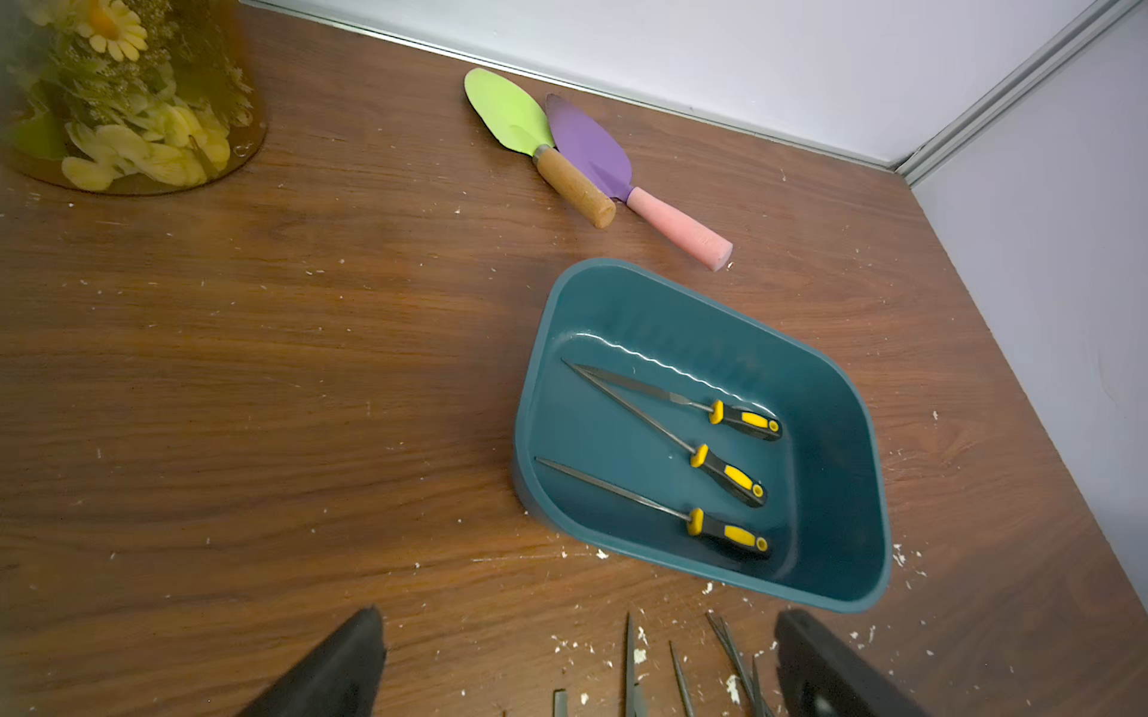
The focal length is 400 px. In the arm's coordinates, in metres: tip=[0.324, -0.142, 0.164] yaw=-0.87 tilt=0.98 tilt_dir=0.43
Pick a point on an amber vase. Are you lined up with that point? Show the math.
Amber vase: pixel (129, 98)
Spot straight below the gripper: (475, 611)
Offset right in the image ≈ -0.198 m
Offset up in the image ≈ 0.213 m
Image right, in the arm's axes = (cos(yaw), sin(yaw)) = (cos(-0.87), sin(-0.87)) = (0.645, -0.764)
Image up, in the arm's axes = (-sin(yaw), cos(yaw)) = (0.764, 0.645)
Move = offset right × image right + offset up × image up = -0.198 × (0.645, -0.764) + 0.213 × (0.764, 0.645) = (0.035, 0.289) m
New position = tip + move = (0.324, -0.142) + (0.035, 0.289) = (0.359, 0.147) m
Length of the move = √(0.035² + 0.289²) = 0.291 m
Lined up (within 0.02 m)? 0.291 ≥ 0.02, so no
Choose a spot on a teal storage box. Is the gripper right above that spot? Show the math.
Teal storage box: pixel (623, 322)
Spot straight below the gripper: (475, 611)
Offset right in the image ≈ 0.088 m
Offset up in the image ≈ 0.178 m
Image right, in the arm's axes = (cos(yaw), sin(yaw)) = (cos(-0.87), sin(-0.87)) = (0.645, -0.764)
Image up, in the arm's axes = (-sin(yaw), cos(yaw)) = (0.764, 0.645)
Move = offset right × image right + offset up × image up = 0.088 × (0.645, -0.764) + 0.178 × (0.764, 0.645) = (0.193, 0.048) m
New position = tip + move = (0.324, -0.142) + (0.193, 0.048) = (0.517, -0.094) m
Length of the move = √(0.193² + 0.048²) = 0.199 m
Lined up (within 0.02 m)? 0.199 ≥ 0.02, so no
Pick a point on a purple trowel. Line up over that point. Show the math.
Purple trowel: pixel (588, 145)
Spot straight below the gripper: (475, 611)
Offset right in the image ≈ 0.064 m
Offset up in the image ≈ 0.365 m
Image right, in the arm's axes = (cos(yaw), sin(yaw)) = (cos(-0.87), sin(-0.87)) = (0.645, -0.764)
Image up, in the arm's axes = (-sin(yaw), cos(yaw)) = (0.764, 0.645)
Move = offset right × image right + offset up × image up = 0.064 × (0.645, -0.764) + 0.365 × (0.764, 0.645) = (0.320, 0.187) m
New position = tip + move = (0.324, -0.142) + (0.320, 0.187) = (0.644, 0.045) m
Length of the move = √(0.320² + 0.187²) = 0.371 m
Lined up before the move (within 0.02 m)? 0.371 ≥ 0.02, so no
